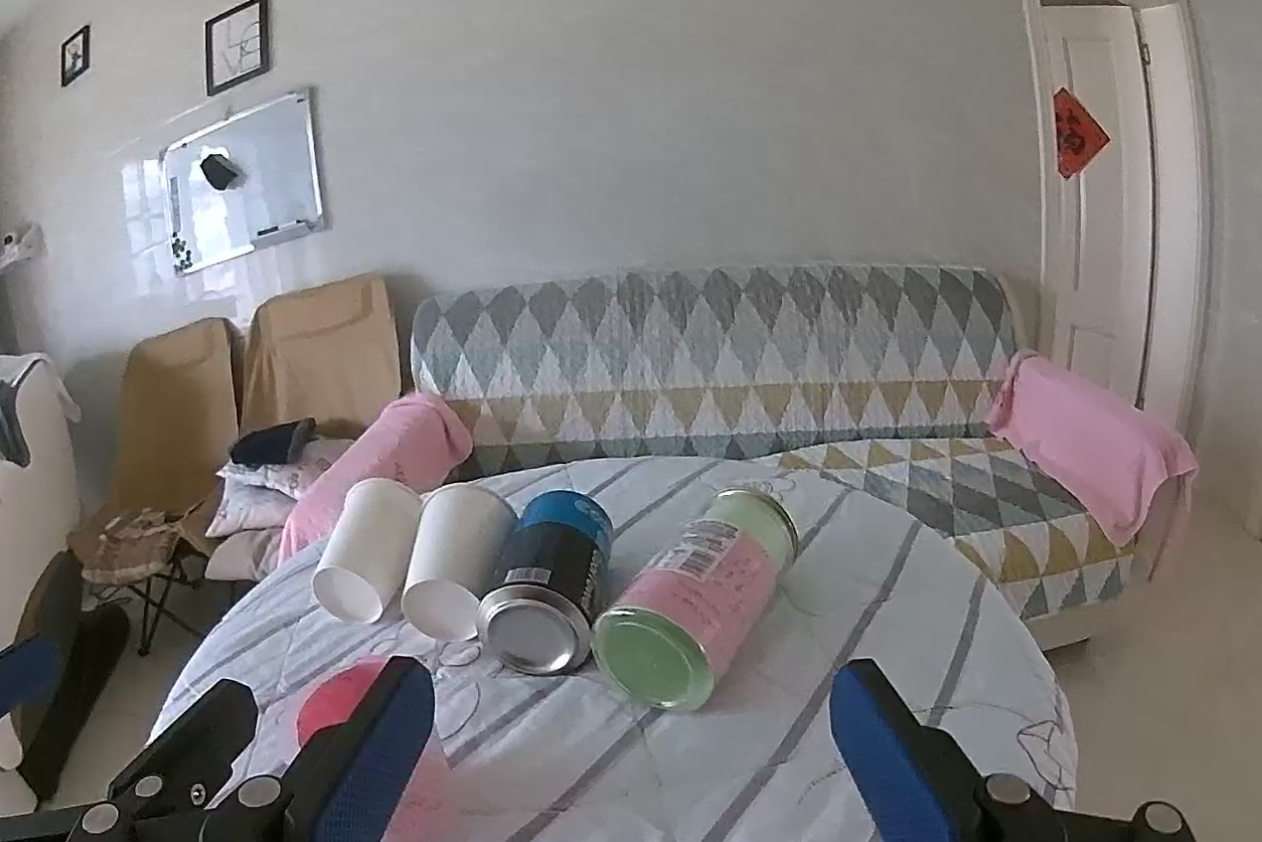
- Would it be false to say the cup is to the right of the pink-green canister from the camera's view?
= yes
- After turning this image 90 degrees to the left, is the cup in the top or bottom half?
= bottom
